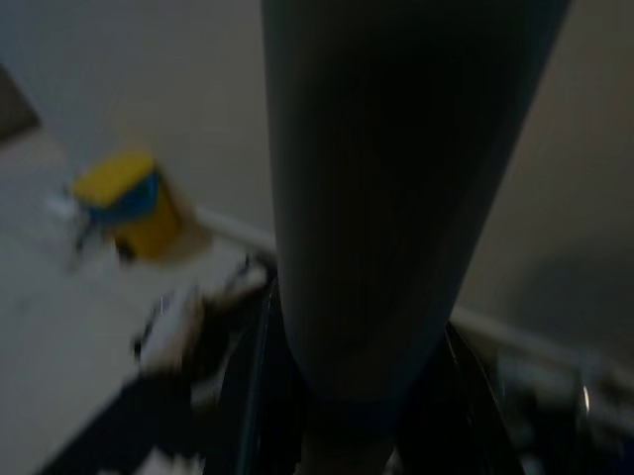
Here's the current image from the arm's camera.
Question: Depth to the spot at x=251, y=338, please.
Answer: about 70 millimetres

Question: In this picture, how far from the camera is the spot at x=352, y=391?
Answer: about 63 millimetres

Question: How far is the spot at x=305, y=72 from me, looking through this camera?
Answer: about 49 millimetres

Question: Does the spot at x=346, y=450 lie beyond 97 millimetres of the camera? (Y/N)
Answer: N

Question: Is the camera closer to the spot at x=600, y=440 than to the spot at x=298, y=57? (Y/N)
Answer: N

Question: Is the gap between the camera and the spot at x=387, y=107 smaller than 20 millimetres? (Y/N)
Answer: N

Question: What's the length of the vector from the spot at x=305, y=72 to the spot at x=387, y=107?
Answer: about 11 millimetres

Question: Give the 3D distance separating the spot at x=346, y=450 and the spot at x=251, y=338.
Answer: about 28 millimetres

